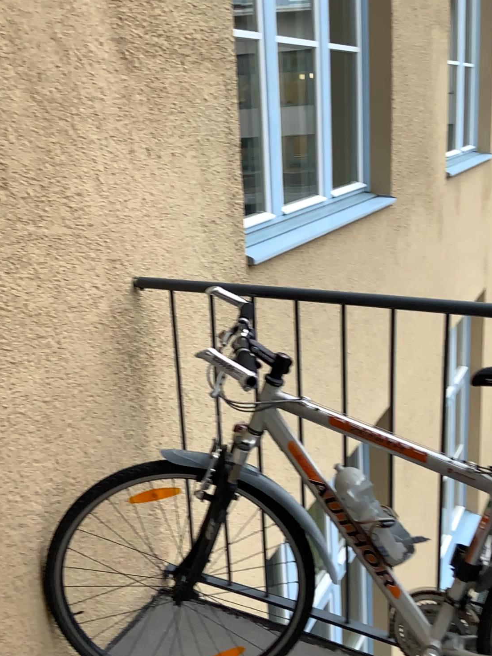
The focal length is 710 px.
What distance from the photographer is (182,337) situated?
2412 mm

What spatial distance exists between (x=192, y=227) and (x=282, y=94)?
4.12 ft

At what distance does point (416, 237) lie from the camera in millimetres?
4857

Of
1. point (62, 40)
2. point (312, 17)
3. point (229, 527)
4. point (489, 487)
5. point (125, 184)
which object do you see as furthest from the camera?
point (312, 17)

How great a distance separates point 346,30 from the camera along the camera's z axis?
4.00m

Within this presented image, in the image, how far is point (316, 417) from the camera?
5.32ft

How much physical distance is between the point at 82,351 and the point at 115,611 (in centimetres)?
82

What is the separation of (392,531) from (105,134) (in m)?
1.23

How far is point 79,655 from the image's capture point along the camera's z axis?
191cm

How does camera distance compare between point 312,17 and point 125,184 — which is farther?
point 312,17

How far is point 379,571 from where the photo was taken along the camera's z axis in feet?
5.68

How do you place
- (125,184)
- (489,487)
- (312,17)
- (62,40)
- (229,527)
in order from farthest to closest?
(312,17), (229,527), (125,184), (62,40), (489,487)

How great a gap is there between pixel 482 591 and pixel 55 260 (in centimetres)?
126

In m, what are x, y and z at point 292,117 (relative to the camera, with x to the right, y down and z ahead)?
(0.22, -1.00, 3.36)

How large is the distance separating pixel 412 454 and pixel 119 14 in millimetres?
1365

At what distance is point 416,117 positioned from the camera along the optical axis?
4.67m

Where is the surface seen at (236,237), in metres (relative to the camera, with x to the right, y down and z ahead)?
(-0.04, -0.33, 2.59)

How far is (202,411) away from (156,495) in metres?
0.68

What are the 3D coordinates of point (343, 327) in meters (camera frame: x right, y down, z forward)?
(0.35, 0.00, 2.61)

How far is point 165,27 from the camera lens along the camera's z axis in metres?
2.09

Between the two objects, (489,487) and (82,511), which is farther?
(82,511)

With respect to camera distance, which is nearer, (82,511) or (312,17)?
(82,511)

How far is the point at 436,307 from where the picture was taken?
1.82 meters
